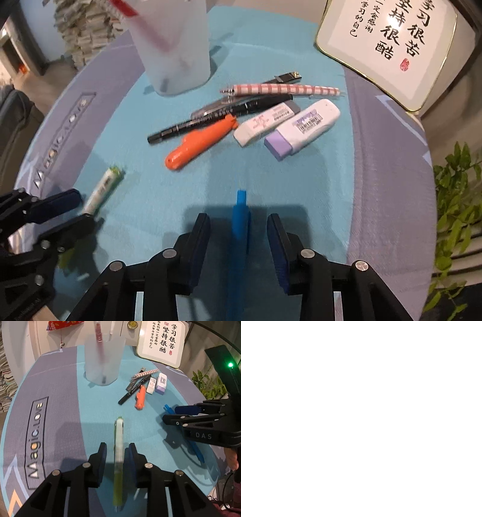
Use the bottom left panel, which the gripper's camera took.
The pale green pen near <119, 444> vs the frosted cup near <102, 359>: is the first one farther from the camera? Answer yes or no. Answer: no
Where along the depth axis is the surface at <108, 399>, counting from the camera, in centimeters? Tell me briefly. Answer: The camera sees the surface at <108, 399> at a depth of 18.3 cm.
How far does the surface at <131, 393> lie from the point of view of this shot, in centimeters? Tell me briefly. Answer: The camera is separated from the surface at <131, 393> by 19.4 cm.
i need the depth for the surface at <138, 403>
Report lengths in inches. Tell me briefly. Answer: The estimated depth of the surface at <138, 403> from the camera is 7.0 in.
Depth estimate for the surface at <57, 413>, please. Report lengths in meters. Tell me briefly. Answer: The estimated depth of the surface at <57, 413> from the camera is 0.147 m.
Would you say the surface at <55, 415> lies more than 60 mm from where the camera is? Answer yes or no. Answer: yes
